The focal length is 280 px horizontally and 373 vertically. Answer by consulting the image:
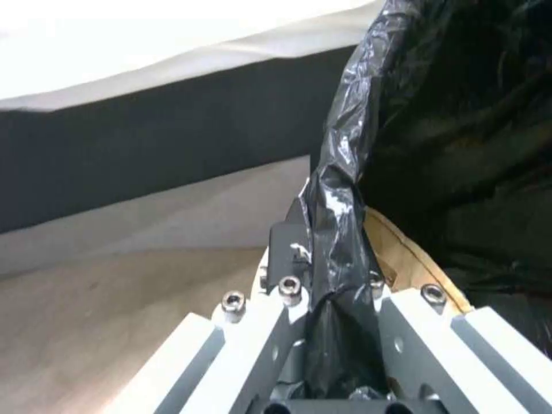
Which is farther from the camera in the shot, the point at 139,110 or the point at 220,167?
the point at 220,167

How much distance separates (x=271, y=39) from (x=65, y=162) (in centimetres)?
24.5

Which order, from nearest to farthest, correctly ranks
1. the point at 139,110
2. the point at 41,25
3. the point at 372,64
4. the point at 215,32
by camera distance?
the point at 372,64 < the point at 41,25 < the point at 215,32 < the point at 139,110

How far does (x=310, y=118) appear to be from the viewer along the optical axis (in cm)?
39.3

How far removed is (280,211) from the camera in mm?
482

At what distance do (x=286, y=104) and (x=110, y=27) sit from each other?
21.0 cm

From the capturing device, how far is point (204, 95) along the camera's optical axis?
324mm

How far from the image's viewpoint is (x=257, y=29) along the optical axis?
26.8 cm

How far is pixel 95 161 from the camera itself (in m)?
0.317

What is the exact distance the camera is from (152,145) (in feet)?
1.097

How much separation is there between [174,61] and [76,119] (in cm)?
11.4

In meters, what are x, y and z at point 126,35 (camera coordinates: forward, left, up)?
(0.226, 0.119, 0.106)

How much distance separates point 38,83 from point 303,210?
233 millimetres

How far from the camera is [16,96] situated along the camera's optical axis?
0.221 m

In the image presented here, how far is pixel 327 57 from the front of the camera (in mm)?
346

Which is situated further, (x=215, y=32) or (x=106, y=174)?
(x=106, y=174)

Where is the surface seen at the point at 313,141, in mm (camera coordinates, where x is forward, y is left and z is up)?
(419, -59, 77)

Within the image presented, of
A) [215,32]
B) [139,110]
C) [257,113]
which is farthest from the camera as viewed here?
[257,113]

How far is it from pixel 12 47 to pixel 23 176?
13.9cm

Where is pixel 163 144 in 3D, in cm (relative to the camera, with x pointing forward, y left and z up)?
(33.9, 13.4, 6.0)

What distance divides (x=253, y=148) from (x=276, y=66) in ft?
0.307

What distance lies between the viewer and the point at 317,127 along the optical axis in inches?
16.02

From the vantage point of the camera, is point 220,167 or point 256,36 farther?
point 220,167
